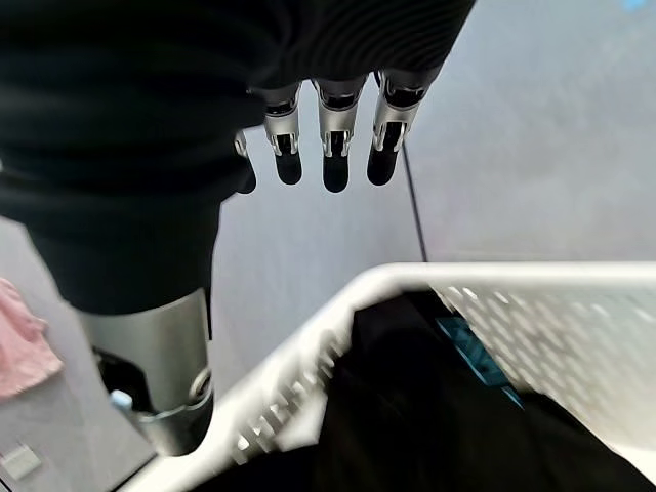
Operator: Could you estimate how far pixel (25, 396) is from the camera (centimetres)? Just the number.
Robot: 101.0
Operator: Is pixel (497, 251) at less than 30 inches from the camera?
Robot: yes
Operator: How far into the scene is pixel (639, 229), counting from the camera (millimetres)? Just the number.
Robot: 334
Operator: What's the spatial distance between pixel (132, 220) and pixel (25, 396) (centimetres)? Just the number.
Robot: 136.9
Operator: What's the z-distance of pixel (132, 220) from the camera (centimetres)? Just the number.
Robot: 5.1
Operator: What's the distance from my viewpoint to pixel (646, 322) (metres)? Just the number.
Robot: 0.202
